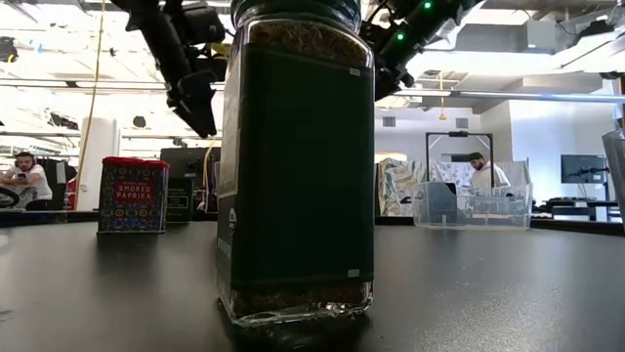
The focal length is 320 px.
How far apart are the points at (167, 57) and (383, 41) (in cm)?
36.2
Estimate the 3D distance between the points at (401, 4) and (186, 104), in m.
0.393
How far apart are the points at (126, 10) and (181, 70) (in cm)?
13.6
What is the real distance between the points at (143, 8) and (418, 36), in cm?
44.9
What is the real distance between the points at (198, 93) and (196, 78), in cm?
3.3
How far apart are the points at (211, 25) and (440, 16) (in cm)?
38.7
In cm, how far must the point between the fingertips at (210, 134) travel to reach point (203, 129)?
3.2
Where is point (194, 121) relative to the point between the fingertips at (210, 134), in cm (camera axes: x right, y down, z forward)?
-3.5, -2.6, 1.6
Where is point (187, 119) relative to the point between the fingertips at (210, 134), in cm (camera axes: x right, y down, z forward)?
-4.7, -2.9, 1.1
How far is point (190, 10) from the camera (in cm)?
55.4
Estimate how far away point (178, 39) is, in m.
0.529
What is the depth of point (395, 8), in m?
0.541
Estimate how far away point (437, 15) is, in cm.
50.1
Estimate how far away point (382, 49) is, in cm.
54.7
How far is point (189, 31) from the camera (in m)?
0.552
